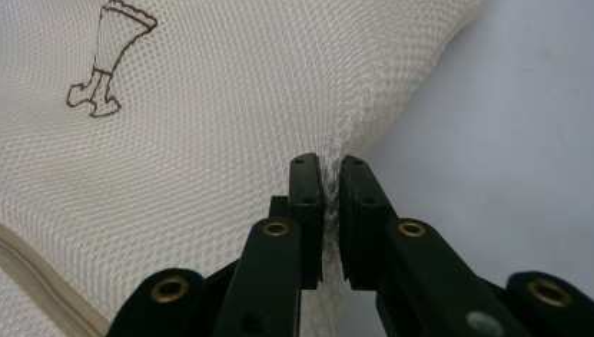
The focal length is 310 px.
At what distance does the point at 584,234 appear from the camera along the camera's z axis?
0.123 meters

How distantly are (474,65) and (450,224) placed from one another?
0.094 m

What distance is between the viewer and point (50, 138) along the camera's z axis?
0.598 ft

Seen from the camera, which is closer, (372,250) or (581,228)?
(372,250)

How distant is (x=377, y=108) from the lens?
111 mm

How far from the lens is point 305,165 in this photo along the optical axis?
0.322 ft

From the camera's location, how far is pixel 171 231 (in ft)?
0.416

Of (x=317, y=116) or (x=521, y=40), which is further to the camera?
(x=521, y=40)

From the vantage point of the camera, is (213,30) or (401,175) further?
(213,30)

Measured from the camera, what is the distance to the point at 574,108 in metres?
0.149

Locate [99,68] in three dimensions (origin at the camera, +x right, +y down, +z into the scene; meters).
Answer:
(-0.123, -0.062, 0.193)

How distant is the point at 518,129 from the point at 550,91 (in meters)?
0.030

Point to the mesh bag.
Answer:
[232, 105]

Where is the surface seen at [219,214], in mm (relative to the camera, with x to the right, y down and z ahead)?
(-32, 19, 129)

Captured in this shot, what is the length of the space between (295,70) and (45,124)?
15.8cm

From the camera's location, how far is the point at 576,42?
0.549 ft

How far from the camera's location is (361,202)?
7.3cm

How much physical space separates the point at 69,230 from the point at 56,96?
0.109m
